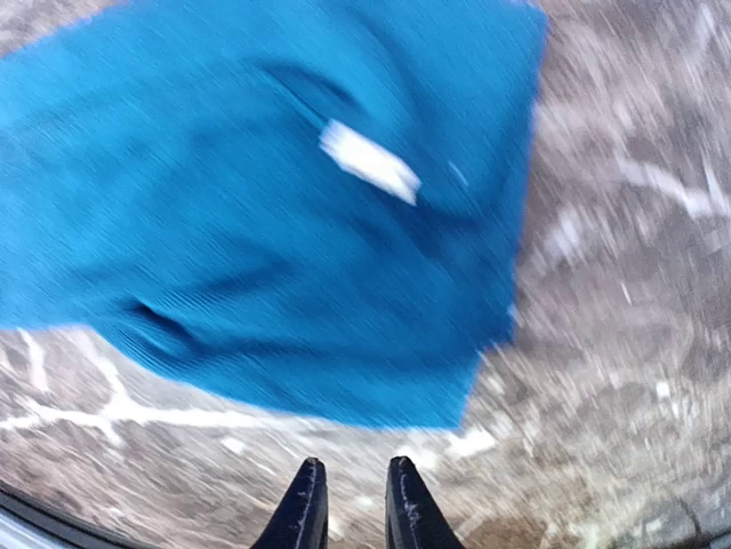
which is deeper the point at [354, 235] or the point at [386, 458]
The point at [386, 458].

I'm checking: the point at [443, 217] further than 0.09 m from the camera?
Yes.

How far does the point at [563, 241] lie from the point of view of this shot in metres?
0.129 m.

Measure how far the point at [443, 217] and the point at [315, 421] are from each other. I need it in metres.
0.094 m.

